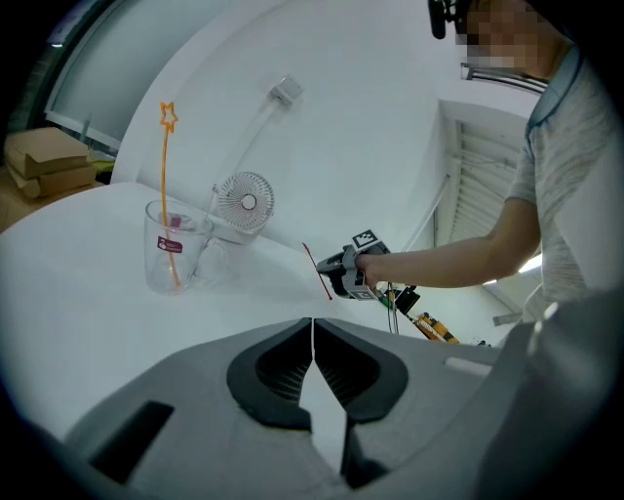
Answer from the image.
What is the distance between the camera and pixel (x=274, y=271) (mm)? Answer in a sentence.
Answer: I'd say 366mm.
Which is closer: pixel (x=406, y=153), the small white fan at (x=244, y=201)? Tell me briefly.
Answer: The small white fan at (x=244, y=201), I think.
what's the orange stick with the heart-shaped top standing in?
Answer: the top is a star, and it's in a clear cup.
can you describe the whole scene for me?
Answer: a dark gripper points out over a white table holding a clear cup with an orange star-topped stick in it, next to a small white fan. on the right, a person in a grey short-sleeved shirt reaches in with a handheld device that has black and white markers on it, near a thin red stick. some cardboard-coloured boxes sit off to the left.
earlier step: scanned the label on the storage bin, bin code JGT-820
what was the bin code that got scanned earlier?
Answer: the bin code was JGT-820.
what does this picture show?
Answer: a gripper's view of a white table where a person holds a handheld device near a thin red stick, with a clear cup and a small fan nearby.
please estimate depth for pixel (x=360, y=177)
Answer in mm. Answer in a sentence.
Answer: I'd say 722mm.
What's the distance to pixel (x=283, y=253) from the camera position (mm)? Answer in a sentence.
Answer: The depth is 519mm.
